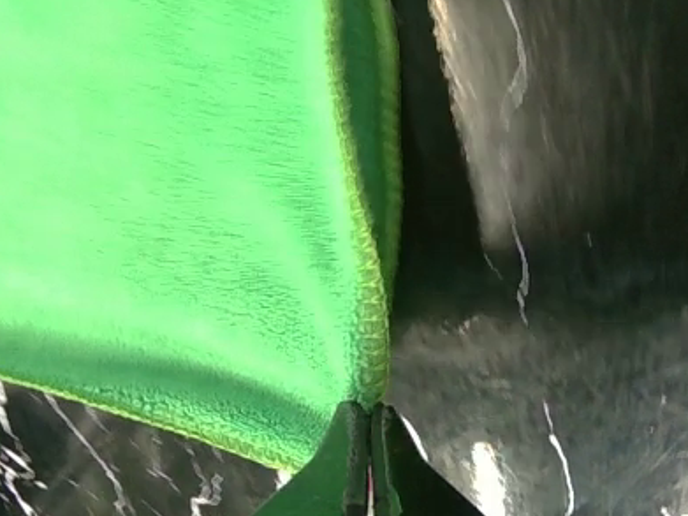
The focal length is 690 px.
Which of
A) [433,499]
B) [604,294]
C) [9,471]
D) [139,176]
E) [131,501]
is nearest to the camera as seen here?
[433,499]

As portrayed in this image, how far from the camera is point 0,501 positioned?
1.129ft

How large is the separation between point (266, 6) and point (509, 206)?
0.224 feet

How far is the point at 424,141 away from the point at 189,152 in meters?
0.068

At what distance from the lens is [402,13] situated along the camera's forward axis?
0.141 metres

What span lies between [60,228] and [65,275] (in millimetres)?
18

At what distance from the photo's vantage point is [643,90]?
0.124 metres

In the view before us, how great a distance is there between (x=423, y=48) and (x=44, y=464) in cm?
25.6

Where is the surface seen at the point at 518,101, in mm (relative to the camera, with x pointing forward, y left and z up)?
(136, -34, 30)

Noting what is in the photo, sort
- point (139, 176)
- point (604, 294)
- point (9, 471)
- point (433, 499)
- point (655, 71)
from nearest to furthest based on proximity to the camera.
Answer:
point (433, 499) → point (655, 71) → point (604, 294) → point (139, 176) → point (9, 471)

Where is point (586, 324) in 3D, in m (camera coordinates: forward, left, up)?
(0.148, -0.053, -0.015)

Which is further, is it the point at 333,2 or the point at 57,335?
the point at 57,335

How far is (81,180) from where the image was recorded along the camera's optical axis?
0.689 ft

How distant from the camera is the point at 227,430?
0.223m

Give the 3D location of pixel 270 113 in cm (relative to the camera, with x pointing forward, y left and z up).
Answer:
(16.8, 1.7, 3.4)

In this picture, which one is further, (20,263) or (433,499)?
(20,263)

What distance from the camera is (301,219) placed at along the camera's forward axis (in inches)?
6.96

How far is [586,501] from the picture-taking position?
168 mm

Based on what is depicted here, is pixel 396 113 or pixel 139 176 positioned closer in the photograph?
pixel 396 113

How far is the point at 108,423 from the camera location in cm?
26.1

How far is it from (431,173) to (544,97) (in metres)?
0.029

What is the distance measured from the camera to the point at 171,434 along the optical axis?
9.60 inches
